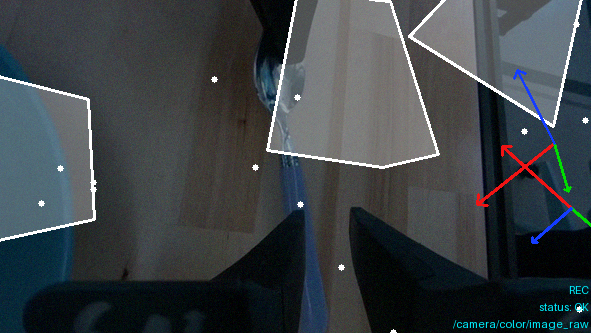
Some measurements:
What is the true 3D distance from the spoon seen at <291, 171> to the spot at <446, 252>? 4.0 inches
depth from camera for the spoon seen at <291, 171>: 6.2 inches
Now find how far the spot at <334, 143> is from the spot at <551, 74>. 73.5 inches
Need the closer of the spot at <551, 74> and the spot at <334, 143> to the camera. The spot at <334, 143>
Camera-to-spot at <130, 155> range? 5.8 inches
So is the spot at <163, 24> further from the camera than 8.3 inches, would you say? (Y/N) N
